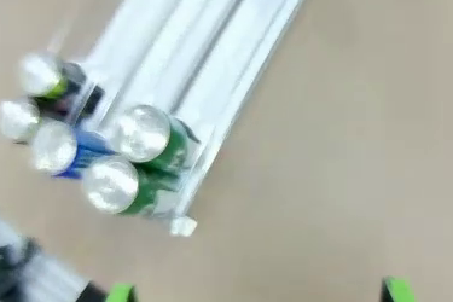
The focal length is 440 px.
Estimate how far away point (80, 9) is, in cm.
55.7
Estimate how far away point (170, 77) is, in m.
0.516
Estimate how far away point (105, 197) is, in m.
0.360
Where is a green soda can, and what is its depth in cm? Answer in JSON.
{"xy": [155, 140], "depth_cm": 36.3}
